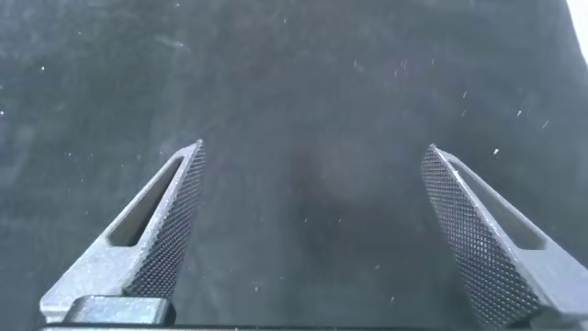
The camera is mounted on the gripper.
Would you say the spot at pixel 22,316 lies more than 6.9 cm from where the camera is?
Yes
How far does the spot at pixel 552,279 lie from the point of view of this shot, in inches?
The spot at pixel 552,279 sits about 2.8 in away.
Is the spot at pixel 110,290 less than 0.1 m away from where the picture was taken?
Yes
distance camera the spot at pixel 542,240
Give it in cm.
Approximately 8.2 cm.
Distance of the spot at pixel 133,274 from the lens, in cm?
Maybe 7.3 cm.
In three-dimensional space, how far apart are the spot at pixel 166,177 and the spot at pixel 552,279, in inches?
~4.5 in
